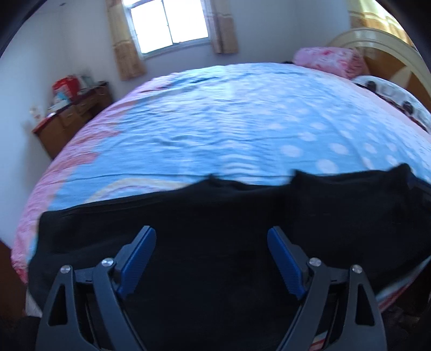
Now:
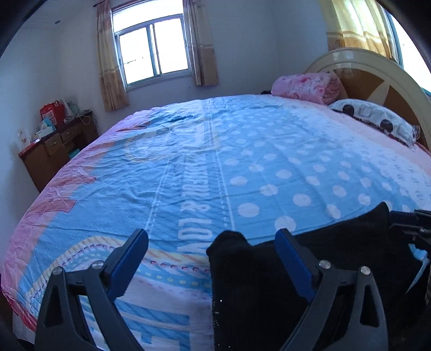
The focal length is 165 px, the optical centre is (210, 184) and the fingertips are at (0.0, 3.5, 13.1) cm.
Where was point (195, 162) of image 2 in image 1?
[229, 111]
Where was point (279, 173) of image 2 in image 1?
[314, 125]
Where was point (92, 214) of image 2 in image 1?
[118, 160]
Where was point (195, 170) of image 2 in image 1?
[230, 117]
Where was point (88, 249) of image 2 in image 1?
[114, 192]
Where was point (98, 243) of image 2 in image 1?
[127, 185]
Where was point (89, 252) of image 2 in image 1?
[116, 194]
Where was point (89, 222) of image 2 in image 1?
[115, 167]
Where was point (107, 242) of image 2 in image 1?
[138, 182]
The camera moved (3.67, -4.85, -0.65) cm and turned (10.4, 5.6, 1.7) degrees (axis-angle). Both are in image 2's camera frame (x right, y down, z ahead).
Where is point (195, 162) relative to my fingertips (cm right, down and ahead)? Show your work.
In image 1: (229, 111)
Lens distortion: too large to triangulate
Depth by eye ≈ 37.3 cm
Right of the camera = (x - centre x) × depth / focal length = (195 - 210) × 37.3 / 165 = -3.4 cm
Down from the camera = (y - centre y) × depth / focal length = (162 - 184) × 37.3 / 165 = -5.0 cm
Offset = (right, down, depth) - fingertips = (-3.4, -5.0, 37.3) - (0.0, 3.5, 13.1) = (-3.4, -8.5, 24.2) cm
Between the fingers? no
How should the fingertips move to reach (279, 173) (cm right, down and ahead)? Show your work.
In image 1: (314, 125)
Lens distortion: too large to triangulate
Depth by eye ≈ 29.7 cm
Right of the camera ≈ 13.2 cm
Down from the camera ≈ -2.1 cm
Offset = (right, down, depth) - fingertips = (13.2, -2.1, 29.7) - (0.0, 3.5, 13.1) = (13.2, -5.6, 16.6) cm
Between the fingers? no
